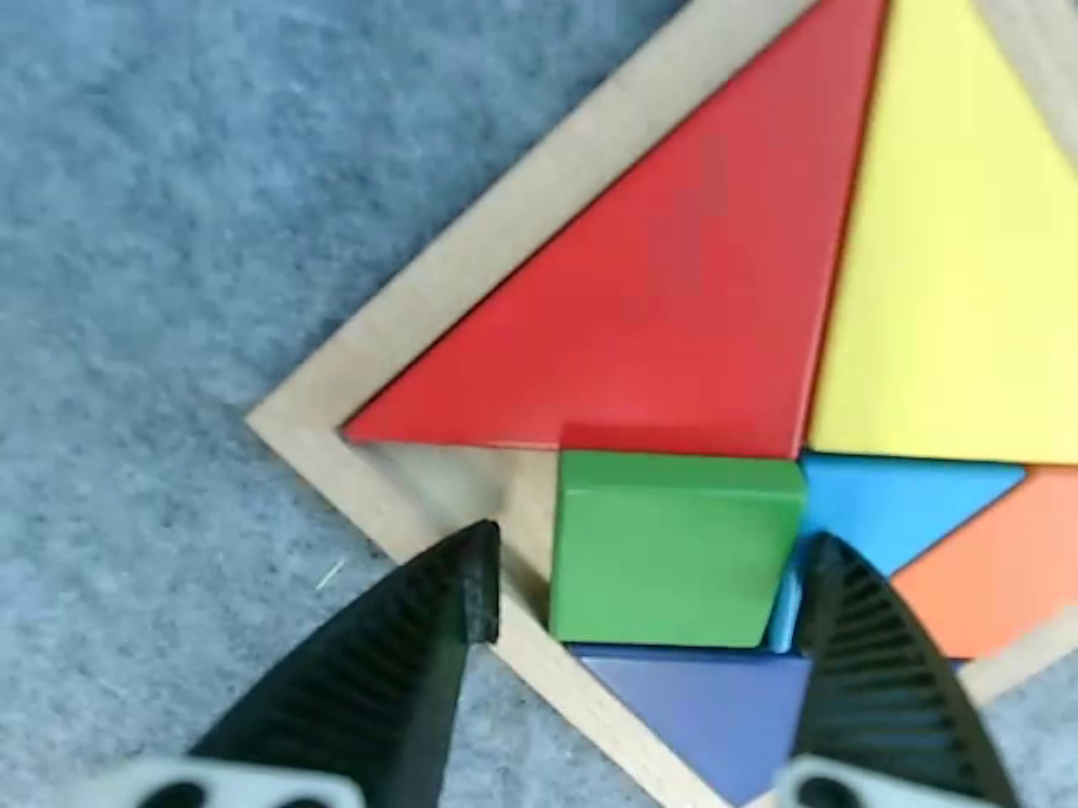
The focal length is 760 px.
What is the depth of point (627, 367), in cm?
10.8
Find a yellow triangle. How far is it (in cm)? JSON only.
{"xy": [952, 332], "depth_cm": 10.4}
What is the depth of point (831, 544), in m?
0.113
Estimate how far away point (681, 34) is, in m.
0.090
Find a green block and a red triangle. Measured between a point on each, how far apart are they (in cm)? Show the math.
Green block: pixel (676, 542), depth ≈ 11.3 cm
Red triangle: pixel (661, 329), depth ≈ 10.5 cm
Gap across the image ≈ 3.1 cm
Depth gap = 11.3 - 10.5 = 0.8 cm
Total distance = √(gap across the image² + depth gap²) = √(3.1² + 0.8²) = 3.2 cm
